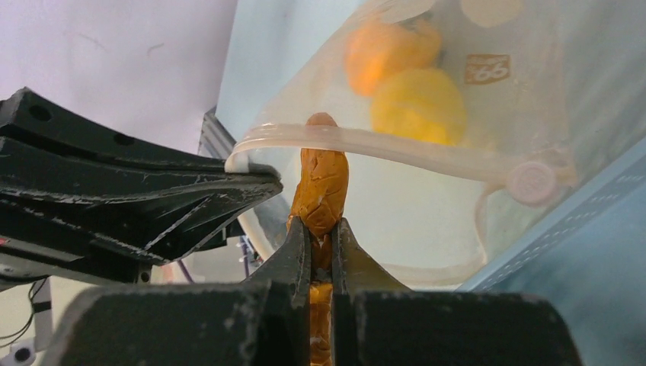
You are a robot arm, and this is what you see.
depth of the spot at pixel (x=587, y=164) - 0.218 m
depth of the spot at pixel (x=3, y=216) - 0.126 m
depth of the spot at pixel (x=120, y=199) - 0.147 m
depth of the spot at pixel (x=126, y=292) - 0.034 m
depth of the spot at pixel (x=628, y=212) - 0.203 m
